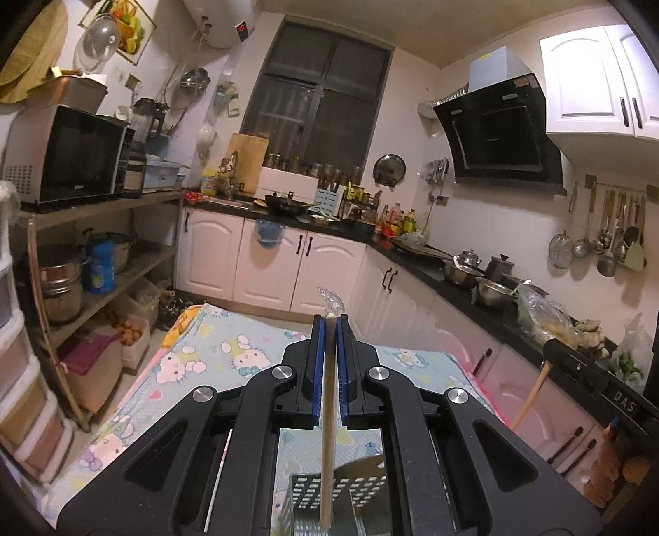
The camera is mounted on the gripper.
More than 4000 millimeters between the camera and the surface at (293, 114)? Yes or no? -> No.
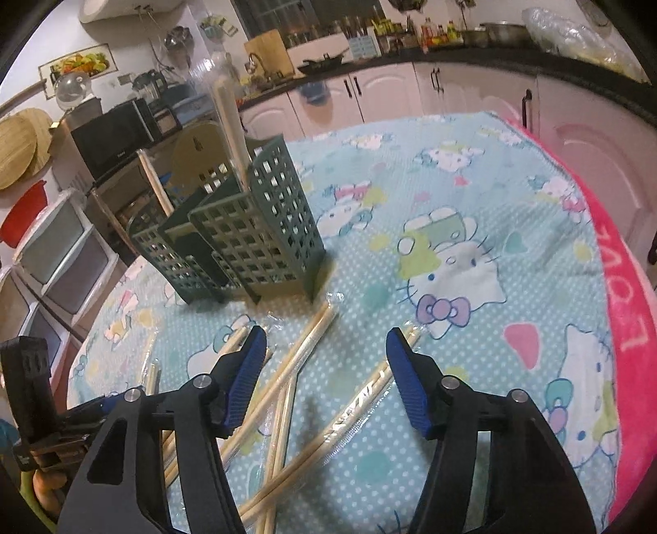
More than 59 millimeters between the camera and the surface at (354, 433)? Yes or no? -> Yes.
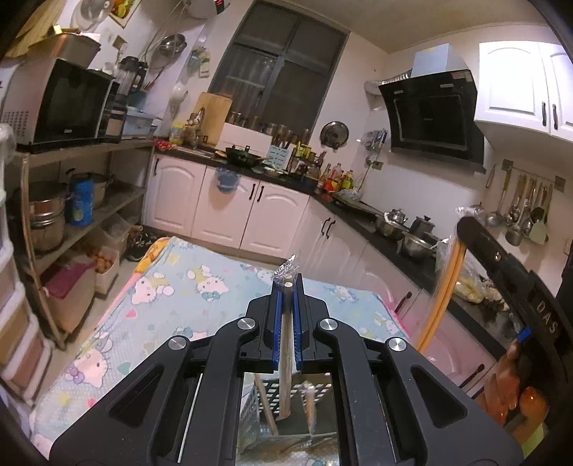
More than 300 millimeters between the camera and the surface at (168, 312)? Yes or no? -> Yes.
